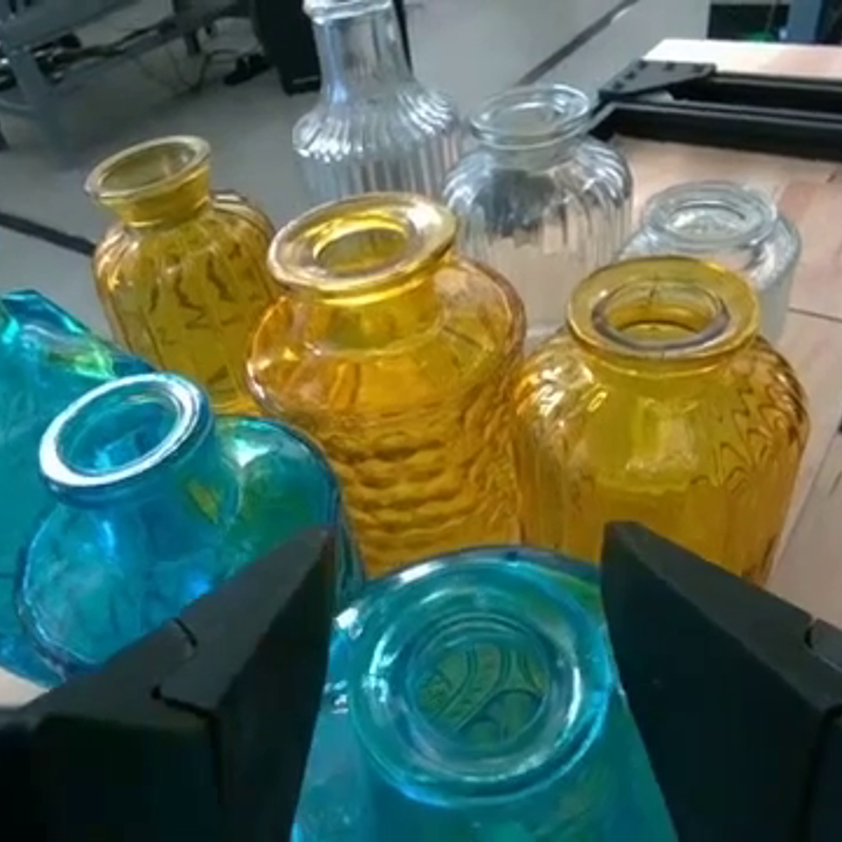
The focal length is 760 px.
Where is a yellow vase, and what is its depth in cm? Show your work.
Location: (663, 422)
Edges: (514, 393), (804, 430)
Apparent span = sqrt((804 - 514)^2 + (430 - 393)^2) = 292 px
Actual span ≈ 5.9 cm
Depth = focal length * actual span / apparent span = 760 * 5.9 / 292 = 15.4 cm
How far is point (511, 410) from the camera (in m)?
0.17
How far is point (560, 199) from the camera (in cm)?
22.1
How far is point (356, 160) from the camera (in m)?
0.24
